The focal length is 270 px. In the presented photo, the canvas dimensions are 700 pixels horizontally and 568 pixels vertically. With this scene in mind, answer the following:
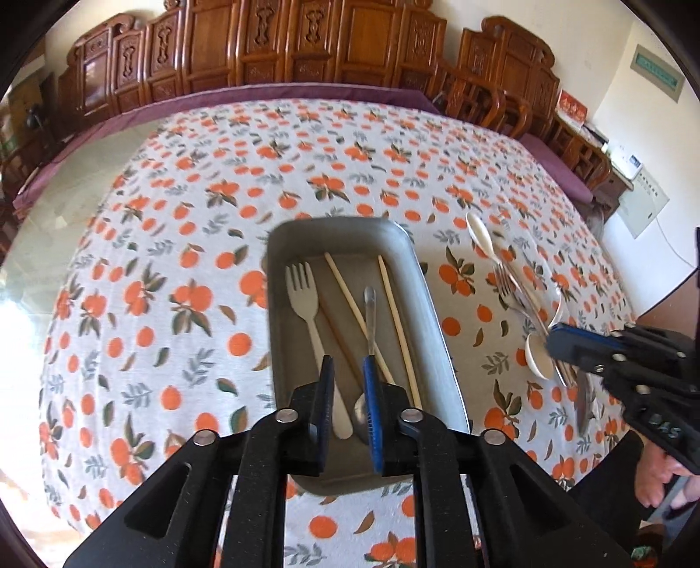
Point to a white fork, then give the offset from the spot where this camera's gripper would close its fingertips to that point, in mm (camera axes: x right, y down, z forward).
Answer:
[302,297], offset (-41, -34, 105)

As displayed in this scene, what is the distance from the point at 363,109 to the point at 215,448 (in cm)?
64.5

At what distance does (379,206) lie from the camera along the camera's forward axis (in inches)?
12.80

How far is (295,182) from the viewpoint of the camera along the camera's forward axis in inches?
12.95

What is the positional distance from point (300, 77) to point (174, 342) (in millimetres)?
1220

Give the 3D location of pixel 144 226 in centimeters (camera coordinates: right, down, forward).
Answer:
(-26.4, -9.2, 26.3)

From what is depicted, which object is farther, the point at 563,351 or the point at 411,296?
the point at 411,296

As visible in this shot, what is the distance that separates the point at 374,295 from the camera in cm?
25.5

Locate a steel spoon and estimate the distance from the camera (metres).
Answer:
[370,323], 0.240 metres

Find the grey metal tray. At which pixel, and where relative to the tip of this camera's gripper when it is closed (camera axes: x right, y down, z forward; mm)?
[280, 306], offset (-62, -27, 103)

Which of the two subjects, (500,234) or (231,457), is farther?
(500,234)

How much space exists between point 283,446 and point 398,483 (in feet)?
0.525

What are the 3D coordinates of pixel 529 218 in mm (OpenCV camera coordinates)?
(318, -140, 386)

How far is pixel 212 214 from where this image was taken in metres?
0.284

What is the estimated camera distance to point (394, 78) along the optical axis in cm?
92.0

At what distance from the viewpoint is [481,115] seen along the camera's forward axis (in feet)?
2.244

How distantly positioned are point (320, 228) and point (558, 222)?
491 millimetres

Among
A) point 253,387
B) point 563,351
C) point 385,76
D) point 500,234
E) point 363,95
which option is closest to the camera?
point 563,351

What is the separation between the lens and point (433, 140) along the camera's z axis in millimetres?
468

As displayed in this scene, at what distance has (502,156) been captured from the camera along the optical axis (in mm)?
509
